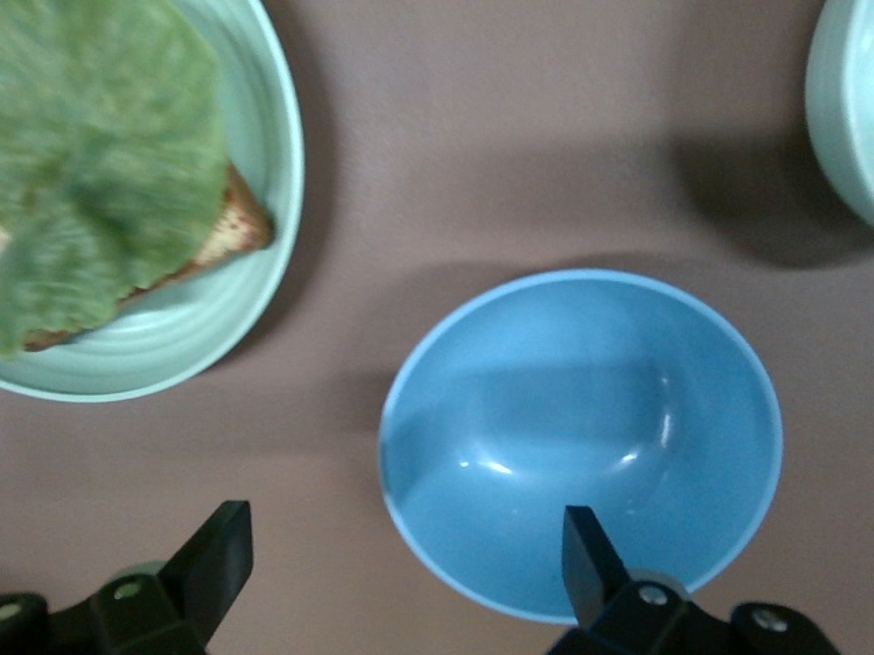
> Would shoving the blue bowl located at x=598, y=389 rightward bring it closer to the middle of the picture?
No.
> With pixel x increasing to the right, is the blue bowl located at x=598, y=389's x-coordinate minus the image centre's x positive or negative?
Positive.
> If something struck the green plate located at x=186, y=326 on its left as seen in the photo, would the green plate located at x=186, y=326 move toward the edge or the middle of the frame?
The middle.
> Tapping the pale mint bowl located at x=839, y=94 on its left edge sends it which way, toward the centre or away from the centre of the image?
Away from the centre.
